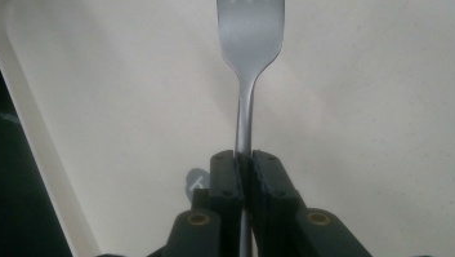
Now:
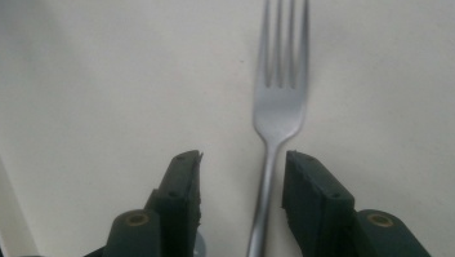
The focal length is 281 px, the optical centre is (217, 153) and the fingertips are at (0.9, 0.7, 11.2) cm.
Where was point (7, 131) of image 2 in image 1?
[56, 118]
